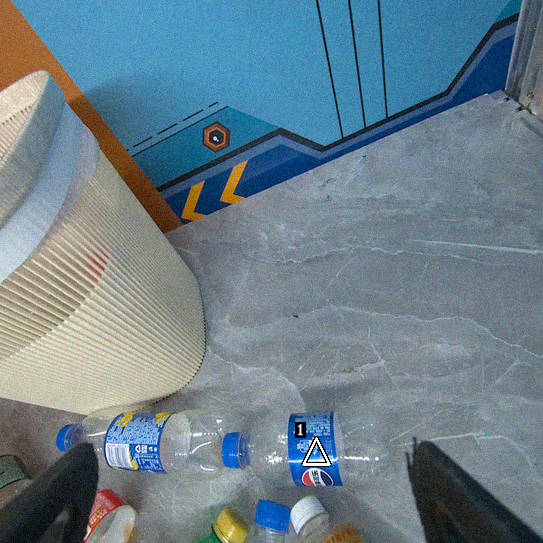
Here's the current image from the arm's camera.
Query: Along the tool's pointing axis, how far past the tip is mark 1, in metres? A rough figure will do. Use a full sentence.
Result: Along the gripper's pointing direction, mark 1 lies ahead of the fingertips by 0.12 meters.
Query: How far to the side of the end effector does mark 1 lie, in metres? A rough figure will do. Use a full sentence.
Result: The left/right displacement of mark 1 relative to the tool tip is 0.06 meters to the right.
